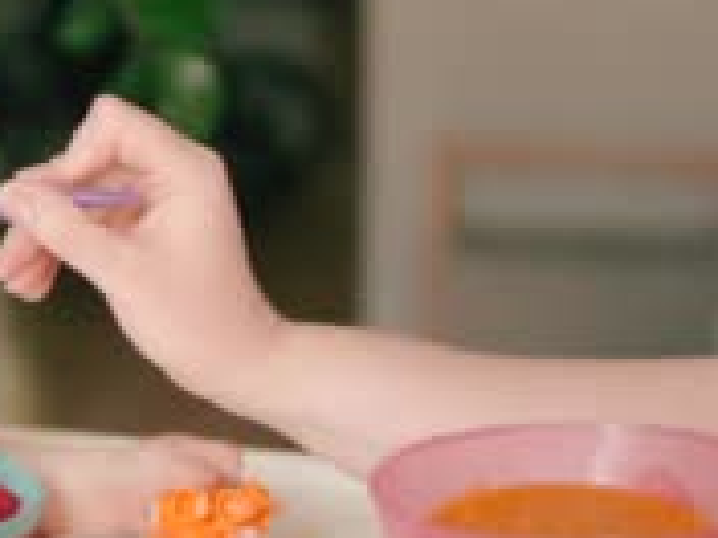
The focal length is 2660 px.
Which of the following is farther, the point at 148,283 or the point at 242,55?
the point at 242,55

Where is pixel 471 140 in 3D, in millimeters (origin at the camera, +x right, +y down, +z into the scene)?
(169, -196, 4087)

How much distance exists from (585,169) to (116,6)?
2.11m

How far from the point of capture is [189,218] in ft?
4.38

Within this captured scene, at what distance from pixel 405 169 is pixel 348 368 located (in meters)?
2.73

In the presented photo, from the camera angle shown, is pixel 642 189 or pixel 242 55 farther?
pixel 242 55

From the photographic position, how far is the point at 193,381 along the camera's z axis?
1.38 metres

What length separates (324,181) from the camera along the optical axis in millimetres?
5467

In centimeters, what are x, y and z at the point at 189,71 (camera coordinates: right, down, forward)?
(-12, -15, 196)

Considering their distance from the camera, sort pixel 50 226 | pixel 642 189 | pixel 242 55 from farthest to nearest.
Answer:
pixel 242 55, pixel 642 189, pixel 50 226

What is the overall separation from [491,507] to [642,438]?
0.24 ft

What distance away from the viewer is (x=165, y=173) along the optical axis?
4.37 feet

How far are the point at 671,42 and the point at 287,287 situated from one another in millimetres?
896

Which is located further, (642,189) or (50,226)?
(642,189)

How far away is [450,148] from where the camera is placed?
3951mm

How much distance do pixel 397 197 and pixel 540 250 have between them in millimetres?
301

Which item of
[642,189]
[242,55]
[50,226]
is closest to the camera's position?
[50,226]

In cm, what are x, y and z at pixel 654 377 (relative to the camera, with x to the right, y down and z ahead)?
(16, 6, 143)

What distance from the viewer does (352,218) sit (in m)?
5.17

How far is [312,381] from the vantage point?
140cm

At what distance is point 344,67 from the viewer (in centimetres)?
614

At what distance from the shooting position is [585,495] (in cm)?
112

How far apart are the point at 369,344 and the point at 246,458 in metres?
0.22
